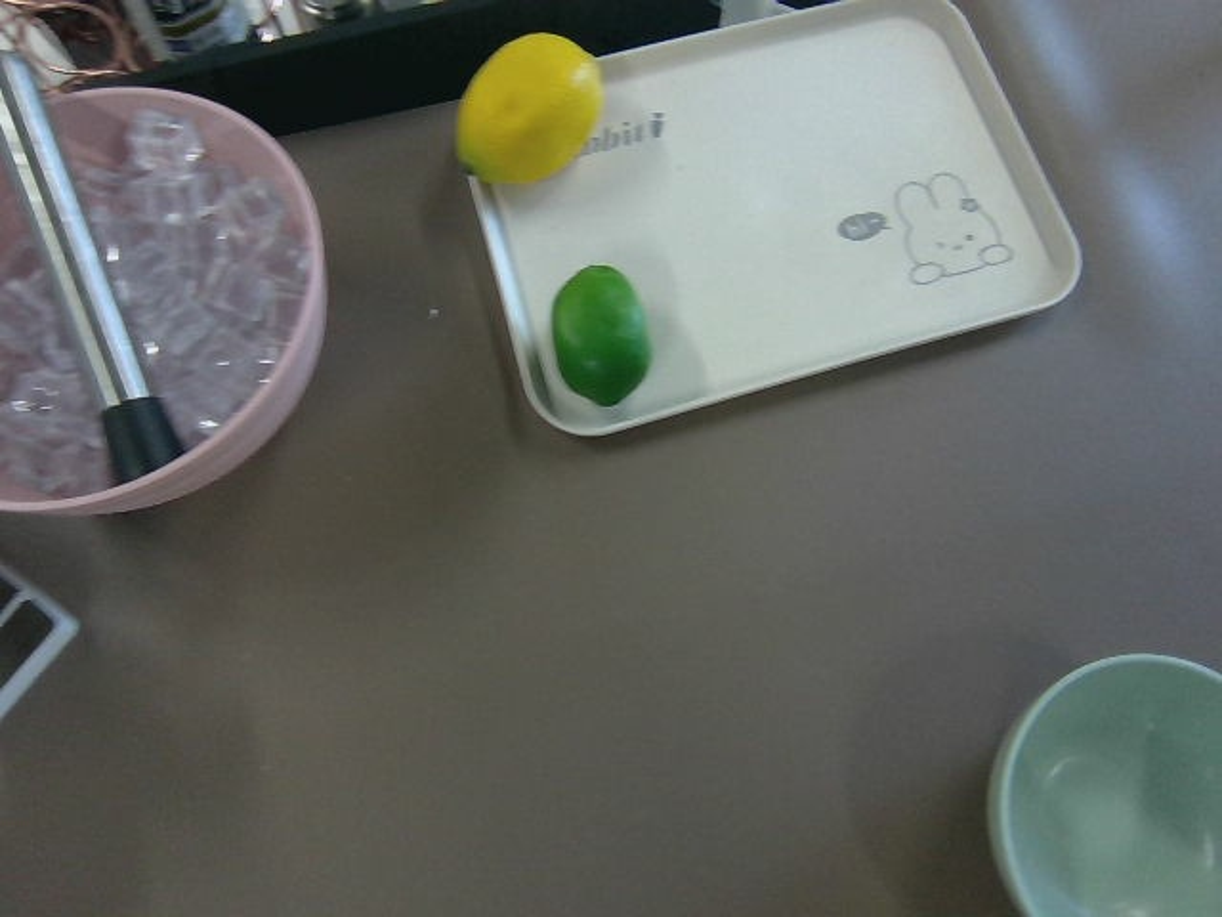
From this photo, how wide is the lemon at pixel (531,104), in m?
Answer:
Approximately 0.066 metres.
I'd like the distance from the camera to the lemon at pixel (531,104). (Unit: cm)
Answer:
Roughly 45.0 centimetres from the viewpoint.
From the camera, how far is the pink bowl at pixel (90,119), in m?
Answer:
Somewhere near 0.414 metres.
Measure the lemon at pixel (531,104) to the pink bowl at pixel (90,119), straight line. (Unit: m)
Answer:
About 0.208 metres apart.
